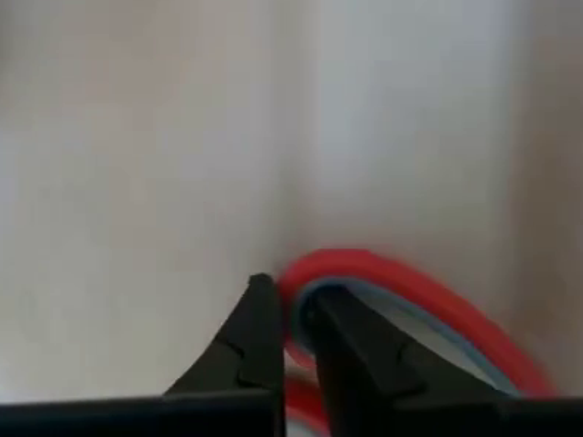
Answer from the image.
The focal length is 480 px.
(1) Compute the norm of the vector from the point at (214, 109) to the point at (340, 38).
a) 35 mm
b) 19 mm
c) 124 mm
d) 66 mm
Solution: a
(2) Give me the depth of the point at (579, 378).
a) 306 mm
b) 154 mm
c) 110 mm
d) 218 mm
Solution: c
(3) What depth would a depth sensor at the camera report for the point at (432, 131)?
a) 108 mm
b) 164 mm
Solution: a
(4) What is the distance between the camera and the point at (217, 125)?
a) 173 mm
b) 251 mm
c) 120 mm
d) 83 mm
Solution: c
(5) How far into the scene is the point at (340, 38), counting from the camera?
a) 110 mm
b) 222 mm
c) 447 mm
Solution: a
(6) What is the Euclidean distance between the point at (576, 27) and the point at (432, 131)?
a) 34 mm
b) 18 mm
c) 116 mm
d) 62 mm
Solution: a
